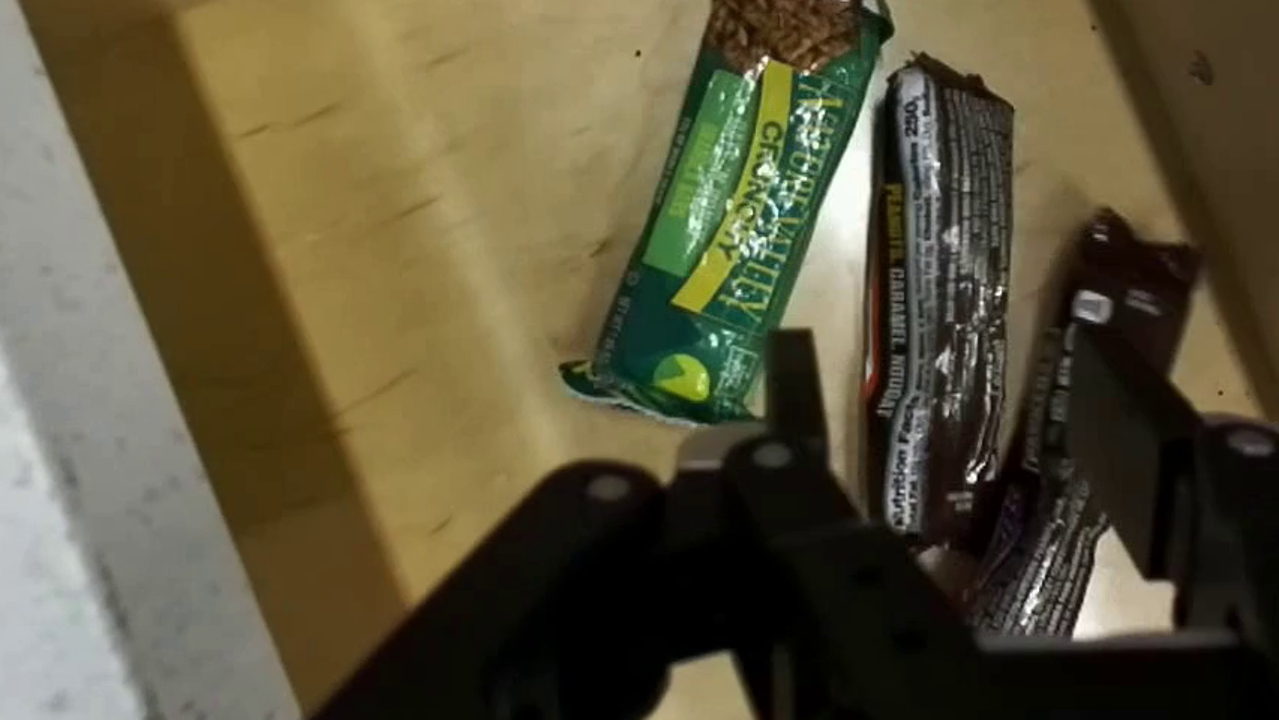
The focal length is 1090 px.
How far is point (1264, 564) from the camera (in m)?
0.096
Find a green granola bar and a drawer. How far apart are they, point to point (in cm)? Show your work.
Green granola bar: pixel (739, 200), depth ≈ 27.2 cm
Drawer: pixel (380, 246), depth ≈ 29.8 cm
Offset across the image ≈ 9.9 cm
Depth offset = 29.8 - 27.2 = 2.6 cm
Distance = sqrt(offset across the image^2 + depth offset^2) = sqrt(9.9^2 + 2.6^2) = 10.2 cm
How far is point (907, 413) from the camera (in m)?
0.271
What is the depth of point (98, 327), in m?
0.167
